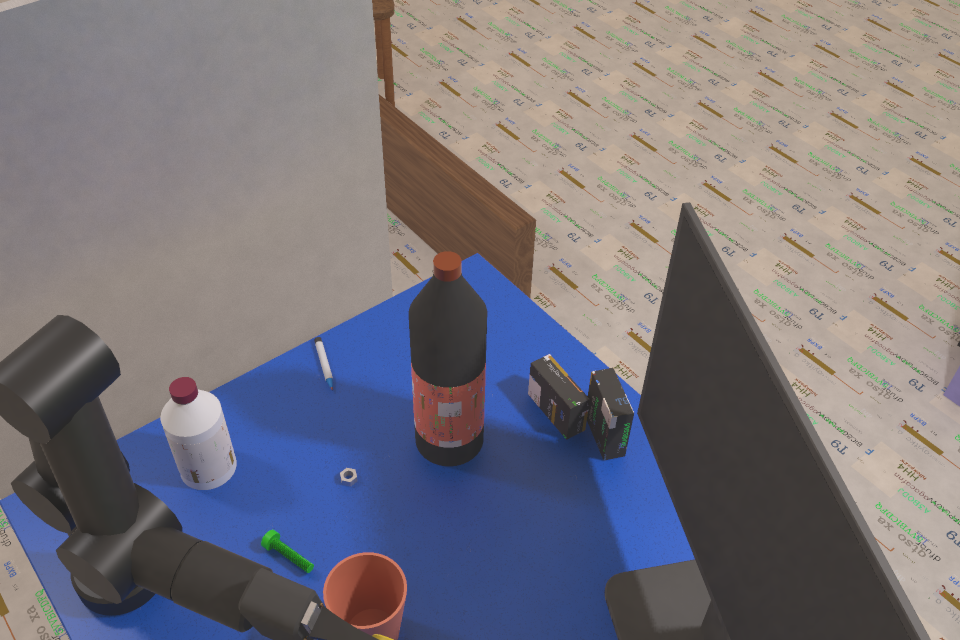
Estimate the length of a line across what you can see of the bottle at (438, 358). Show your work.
Physical size ≈ 8.4 cm
Endpoints: (411, 358), (485, 358)
Size in pixels = 485 − 411 = 74 px
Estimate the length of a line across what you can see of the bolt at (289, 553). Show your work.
Physical size ≈ 7.0 cm
Endpoints: (264, 535), (311, 570)
Size in pixels = √((311 − 264)² + (570 − 535)²) = 59 px
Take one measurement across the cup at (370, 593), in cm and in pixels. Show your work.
Physical size ≈ 8.8 cm
Endpoints: (324, 584), (404, 600)
Size in pixels = √((404 − 324)² + (600 − 584)²) = 82 px
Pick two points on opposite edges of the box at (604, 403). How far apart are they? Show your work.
Physical size ≈ 11.4 cm
Endpoints: (592, 371), (625, 454)
Size in pixels = √((625 − 592)² + (454 − 371)²) = 89 px
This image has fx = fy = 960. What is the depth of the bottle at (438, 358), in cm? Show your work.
Distance = focal length × physical size ÷ size in pixels = 960 × 8.4 ÷ 74 = 109.0 cm
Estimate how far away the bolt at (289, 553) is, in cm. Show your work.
Distance = focal length × physical size ÷ size in pixels = 960 × 7.0 ÷ 59 = 113.9 cm
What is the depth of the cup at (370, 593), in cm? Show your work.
Distance = focal length × physical size ÷ size in pixels = 960 × 8.8 ÷ 82 = 103.0 cm
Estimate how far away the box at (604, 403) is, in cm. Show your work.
Distance = focal length × physical size ÷ size in pixels = 960 × 11.4 ÷ 89 = 123.0 cm
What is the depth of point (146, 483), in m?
1.187
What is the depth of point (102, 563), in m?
0.829
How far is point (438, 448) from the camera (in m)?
1.187
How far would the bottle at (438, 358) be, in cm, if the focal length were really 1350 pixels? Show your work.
Distance = focal length × physical size ÷ size in pixels = 1350 × 8.4 ÷ 74 = 153.2 cm
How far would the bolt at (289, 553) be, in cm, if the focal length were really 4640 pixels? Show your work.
Distance = focal length × physical size ÷ size in pixels = 4640 × 7.0 ÷ 59 = 550.5 cm
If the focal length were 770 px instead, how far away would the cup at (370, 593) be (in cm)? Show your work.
Distance = focal length × physical size ÷ size in pixels = 770 × 8.8 ÷ 82 = 82.6 cm
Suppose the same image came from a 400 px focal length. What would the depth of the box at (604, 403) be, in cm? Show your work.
Distance = focal length × physical size ÷ size in pixels = 400 × 11.4 ÷ 89 = 51.2 cm
